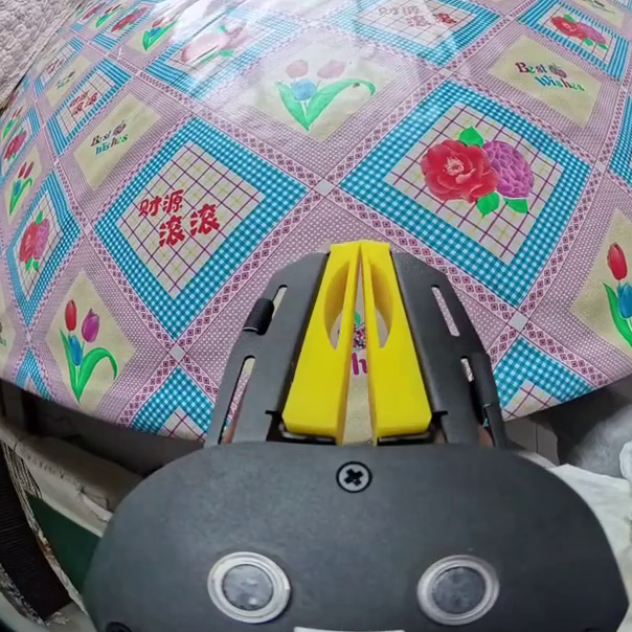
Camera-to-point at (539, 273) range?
The z-distance from the camera to the point at (539, 273) is 10in.
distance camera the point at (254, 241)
The z-distance from the camera to the point at (254, 241) is 12in.
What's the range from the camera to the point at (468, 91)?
The point at (468, 91) is at a depth of 10in.
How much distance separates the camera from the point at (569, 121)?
Looking through the camera, the point at (569, 121) is about 9in away.
